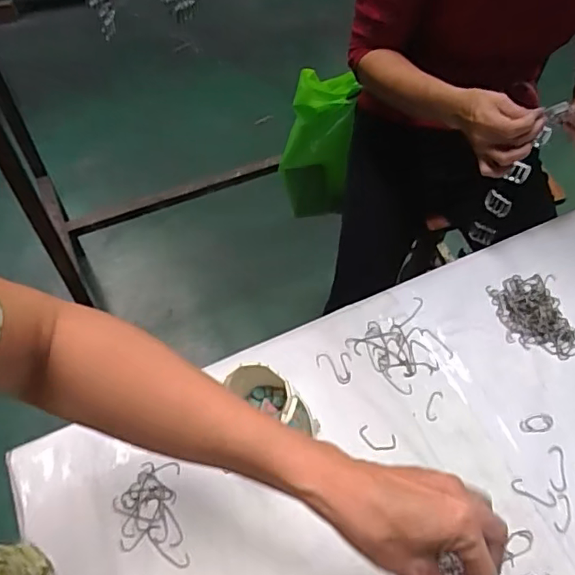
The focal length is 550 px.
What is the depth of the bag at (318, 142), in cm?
113.4
